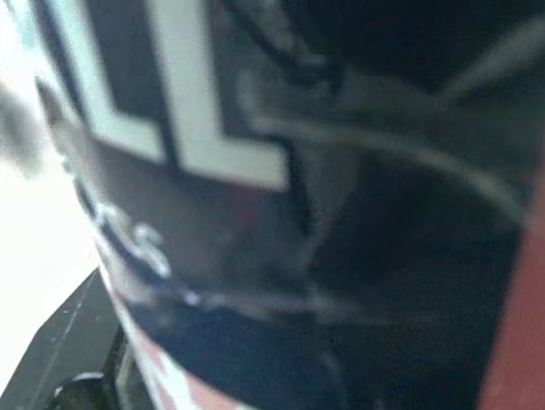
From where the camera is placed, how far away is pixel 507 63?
0.042 metres

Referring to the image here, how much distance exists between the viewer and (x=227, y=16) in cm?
4.5

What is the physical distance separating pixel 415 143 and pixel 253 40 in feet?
0.056

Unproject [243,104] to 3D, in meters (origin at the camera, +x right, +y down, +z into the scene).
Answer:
(-0.003, -0.009, 0.048)

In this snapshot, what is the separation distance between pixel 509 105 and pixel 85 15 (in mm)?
41

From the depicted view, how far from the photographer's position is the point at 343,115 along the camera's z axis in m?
0.046

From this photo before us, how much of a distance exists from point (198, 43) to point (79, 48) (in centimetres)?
1.5

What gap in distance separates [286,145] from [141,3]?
0.019 m

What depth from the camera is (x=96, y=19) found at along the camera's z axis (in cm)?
5.0

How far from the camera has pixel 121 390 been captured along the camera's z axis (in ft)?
0.223

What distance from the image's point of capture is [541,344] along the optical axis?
58 mm

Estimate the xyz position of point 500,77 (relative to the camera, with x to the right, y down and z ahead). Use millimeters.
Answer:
(19, -11, 42)

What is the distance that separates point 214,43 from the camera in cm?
4.6

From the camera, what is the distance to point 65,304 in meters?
0.069

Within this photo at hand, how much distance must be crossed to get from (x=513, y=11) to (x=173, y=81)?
0.102ft

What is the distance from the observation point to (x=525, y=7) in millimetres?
39

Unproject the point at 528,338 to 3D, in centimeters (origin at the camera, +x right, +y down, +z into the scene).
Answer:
(2.9, 1.5, 5.8)
